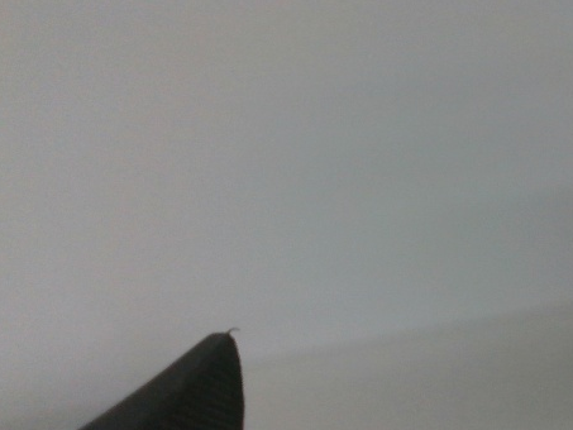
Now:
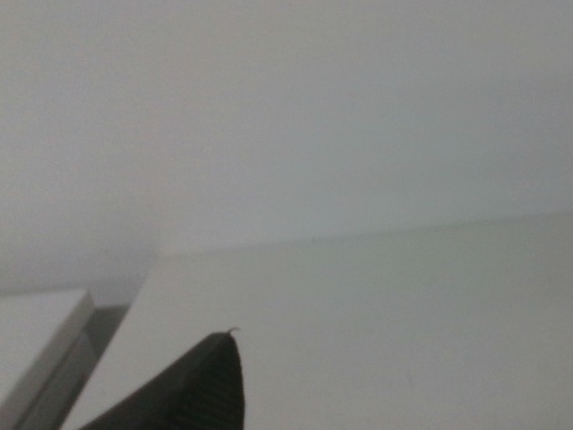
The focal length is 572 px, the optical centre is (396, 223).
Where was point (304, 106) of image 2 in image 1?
[305, 246]
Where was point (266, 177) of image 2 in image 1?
[275, 302]
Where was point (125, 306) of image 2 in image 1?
hidden
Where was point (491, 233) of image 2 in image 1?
[475, 334]
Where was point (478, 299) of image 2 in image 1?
[467, 418]
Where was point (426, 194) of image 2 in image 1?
[417, 302]
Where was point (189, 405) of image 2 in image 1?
on the gripper
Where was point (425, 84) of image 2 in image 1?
[411, 219]
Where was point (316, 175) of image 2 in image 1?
[319, 296]
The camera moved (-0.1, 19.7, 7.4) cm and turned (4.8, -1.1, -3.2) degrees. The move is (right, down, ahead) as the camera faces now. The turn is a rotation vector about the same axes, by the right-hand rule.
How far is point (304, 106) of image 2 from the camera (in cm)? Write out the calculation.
Same point in image 1: (305, 246)
Lens distortion: small
With the camera's turn undone = (305, 246) rotated by (-4.8, 1.1, 3.2) degrees = (313, 289)
Shift in y = 289 − 106 = 183 px
Pixels from centre = 289 − 223 = 66 px
Depth = (focal length × move down − pixels from centre × move ahead) ÷ shift = (572 × 19.7 − 66 × 7.4) ÷ 183 = (11268.4 − 488.4) ÷ 183 = 10780 ÷ 183 = 58.9 cm
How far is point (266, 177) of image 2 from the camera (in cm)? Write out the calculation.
Same point in image 1: (275, 302)
Lens distortion: small
With the camera's turn undone = (275, 302) rotated by (-4.8, 1.1, 3.2) degrees = (279, 344)
Shift in y = 344 − 177 = 167 px
Pixels from centre = 344 − 223 = 121 px
Depth = (focal length × move down − pixels from centre × move ahead) ÷ shift = (572 × 19.7 − 121 × 7.4) ÷ 167 = (11268.4 − 895.4) ÷ 167 = 10373 ÷ 167 = 62.1 cm
